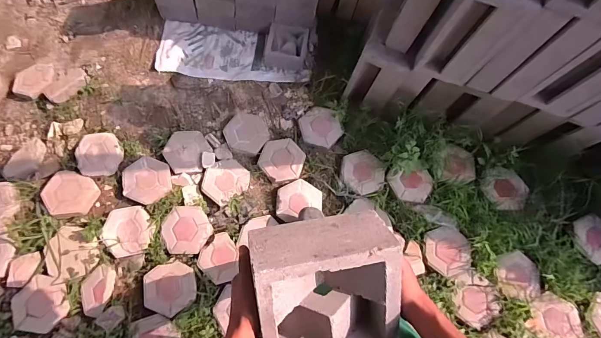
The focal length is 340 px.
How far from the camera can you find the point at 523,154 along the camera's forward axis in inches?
56.74

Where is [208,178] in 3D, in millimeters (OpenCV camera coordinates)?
(-413, 40, 1470)

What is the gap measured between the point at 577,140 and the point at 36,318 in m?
2.238

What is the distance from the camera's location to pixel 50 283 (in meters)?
1.269

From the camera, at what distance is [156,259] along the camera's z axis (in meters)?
1.373

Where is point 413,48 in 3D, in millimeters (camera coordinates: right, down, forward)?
(429, -463, 1305)

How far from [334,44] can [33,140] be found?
151.9 centimetres

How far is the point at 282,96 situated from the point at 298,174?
1.403ft

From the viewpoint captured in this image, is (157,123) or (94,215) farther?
(157,123)

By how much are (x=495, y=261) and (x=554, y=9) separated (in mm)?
971

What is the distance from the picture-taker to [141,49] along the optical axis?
165.1cm

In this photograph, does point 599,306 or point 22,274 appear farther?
point 599,306

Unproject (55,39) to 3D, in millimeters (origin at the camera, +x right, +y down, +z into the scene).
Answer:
(-1302, -687, 1690)

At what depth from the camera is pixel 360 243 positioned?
466 millimetres

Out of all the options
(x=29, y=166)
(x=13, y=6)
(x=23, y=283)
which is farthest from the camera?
(x=13, y=6)

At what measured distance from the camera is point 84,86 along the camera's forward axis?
153.9 centimetres

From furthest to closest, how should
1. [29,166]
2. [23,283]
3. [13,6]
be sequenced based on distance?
1. [13,6]
2. [29,166]
3. [23,283]

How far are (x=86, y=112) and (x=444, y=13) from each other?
1.551 metres

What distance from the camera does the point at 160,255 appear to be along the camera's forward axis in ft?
4.526

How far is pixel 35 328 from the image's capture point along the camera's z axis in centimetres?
122.0

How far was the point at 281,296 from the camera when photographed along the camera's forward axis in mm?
464

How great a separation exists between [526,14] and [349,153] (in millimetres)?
819

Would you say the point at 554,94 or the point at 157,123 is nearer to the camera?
the point at 554,94
